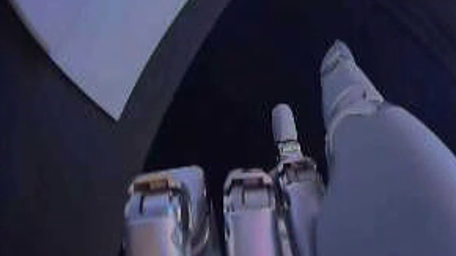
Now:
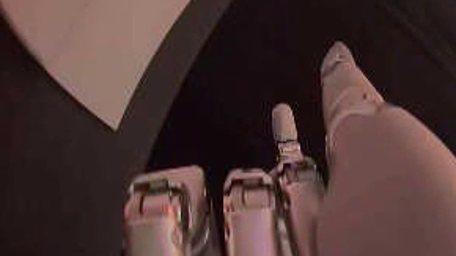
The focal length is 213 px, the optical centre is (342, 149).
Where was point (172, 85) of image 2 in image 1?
[173, 79]
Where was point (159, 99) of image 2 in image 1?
[161, 93]
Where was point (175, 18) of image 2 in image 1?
[177, 11]
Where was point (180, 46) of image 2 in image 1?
[182, 40]
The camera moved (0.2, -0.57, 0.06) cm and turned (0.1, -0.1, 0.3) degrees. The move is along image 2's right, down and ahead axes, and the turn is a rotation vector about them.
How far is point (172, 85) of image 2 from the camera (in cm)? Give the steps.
Match in image 1: (173, 79)
Lens distortion: too large to triangulate
Depth by eye ≈ 25.3 cm
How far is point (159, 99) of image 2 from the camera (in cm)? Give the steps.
Match in image 1: (161, 93)
Lens distortion: too large to triangulate
Depth by eye ≈ 23.0 cm
